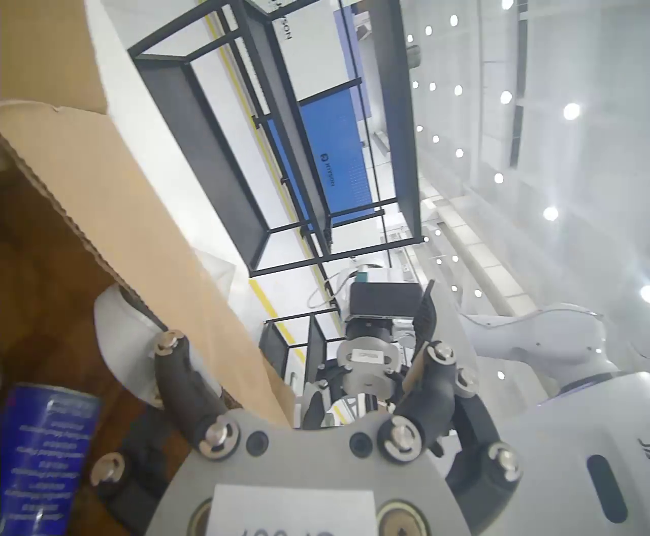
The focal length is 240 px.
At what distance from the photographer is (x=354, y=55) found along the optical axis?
220.5 centimetres

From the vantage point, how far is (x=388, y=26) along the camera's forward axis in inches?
21.60

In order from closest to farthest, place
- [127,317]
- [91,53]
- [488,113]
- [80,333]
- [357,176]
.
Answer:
[127,317], [91,53], [80,333], [357,176], [488,113]

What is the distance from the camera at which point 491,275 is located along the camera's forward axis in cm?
455.9

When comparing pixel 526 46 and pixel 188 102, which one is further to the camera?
pixel 526 46

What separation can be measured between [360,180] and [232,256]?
2704 mm

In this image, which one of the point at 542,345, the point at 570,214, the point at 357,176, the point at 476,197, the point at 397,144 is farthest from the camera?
the point at 476,197

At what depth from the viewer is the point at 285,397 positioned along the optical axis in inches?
11.59

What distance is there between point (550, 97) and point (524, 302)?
10.725 ft

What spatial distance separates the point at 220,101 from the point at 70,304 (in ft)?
8.350

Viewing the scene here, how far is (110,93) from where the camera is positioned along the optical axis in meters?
0.313

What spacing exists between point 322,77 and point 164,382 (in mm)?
3014

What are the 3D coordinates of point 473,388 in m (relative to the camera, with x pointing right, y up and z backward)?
(0.053, -0.038, -0.077)

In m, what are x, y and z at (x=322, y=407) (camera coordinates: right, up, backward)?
(0.011, -0.133, -0.237)

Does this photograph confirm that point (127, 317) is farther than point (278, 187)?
No

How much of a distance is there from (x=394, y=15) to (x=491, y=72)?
17.897 feet

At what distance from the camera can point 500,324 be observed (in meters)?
0.437

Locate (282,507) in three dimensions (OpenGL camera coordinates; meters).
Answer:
(-0.006, -0.048, -0.047)

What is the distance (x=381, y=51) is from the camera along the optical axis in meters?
0.654

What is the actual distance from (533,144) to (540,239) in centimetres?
160.8

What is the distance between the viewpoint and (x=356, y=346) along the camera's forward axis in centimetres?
28.6

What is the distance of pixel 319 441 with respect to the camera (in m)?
0.057
